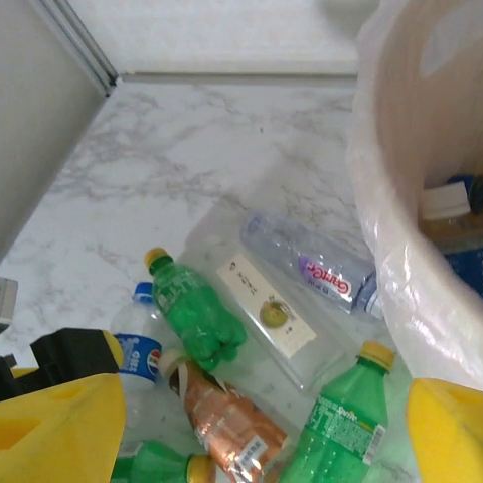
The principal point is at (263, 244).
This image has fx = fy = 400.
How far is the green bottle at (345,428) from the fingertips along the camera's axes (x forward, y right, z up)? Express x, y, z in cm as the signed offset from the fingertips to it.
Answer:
(21.8, 6.4, -10.9)
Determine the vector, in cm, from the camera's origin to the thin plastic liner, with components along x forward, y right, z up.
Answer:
(23.2, 12.2, 9.4)
